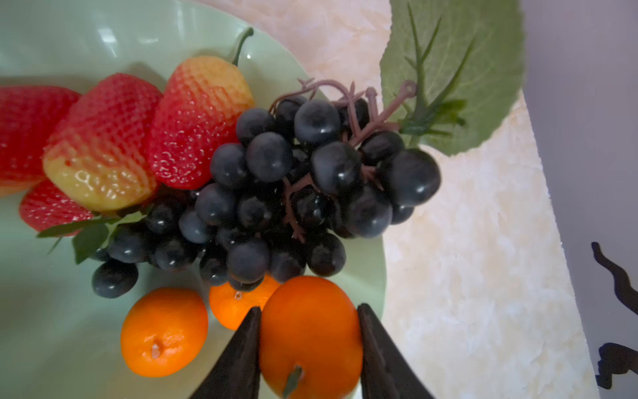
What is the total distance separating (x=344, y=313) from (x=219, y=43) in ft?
0.42

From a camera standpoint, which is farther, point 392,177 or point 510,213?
point 510,213

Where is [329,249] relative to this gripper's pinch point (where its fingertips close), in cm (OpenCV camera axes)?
(0.9, -2.6, 0.4)

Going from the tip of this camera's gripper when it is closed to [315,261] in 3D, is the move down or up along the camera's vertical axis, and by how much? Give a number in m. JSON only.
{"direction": "up", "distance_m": 0.021}

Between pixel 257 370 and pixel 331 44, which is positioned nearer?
pixel 257 370

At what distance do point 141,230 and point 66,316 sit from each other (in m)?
0.07

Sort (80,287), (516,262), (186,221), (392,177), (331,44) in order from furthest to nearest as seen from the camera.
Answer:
(516,262)
(331,44)
(80,287)
(186,221)
(392,177)

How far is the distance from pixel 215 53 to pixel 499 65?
11.6cm

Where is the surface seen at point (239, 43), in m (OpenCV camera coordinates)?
(-0.036, -0.069, 0.113)

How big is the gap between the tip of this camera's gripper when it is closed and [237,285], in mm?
37

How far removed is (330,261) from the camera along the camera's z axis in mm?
98

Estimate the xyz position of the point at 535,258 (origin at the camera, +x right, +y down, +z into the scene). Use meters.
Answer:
(0.233, 0.067, 0.230)

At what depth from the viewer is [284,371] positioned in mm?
73

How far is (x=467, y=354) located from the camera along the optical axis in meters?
0.20

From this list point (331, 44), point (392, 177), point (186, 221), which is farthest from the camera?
point (331, 44)

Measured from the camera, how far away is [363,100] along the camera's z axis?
8.9 centimetres

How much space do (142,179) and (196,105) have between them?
0.132 feet

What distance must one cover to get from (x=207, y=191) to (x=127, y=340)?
8.4 centimetres

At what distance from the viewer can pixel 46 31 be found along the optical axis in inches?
3.75

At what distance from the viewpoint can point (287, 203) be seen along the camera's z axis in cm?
10.4

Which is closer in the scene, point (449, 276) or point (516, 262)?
point (449, 276)

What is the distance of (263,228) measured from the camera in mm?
99

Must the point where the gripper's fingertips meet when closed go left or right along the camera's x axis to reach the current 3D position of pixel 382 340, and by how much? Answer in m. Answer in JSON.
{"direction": "right", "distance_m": 0.024}

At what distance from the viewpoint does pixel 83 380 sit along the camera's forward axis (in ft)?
0.38

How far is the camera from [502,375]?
20.8cm

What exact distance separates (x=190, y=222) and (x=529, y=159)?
325 millimetres

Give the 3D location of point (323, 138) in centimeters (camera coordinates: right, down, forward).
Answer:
(0.5, -1.7, 8.1)
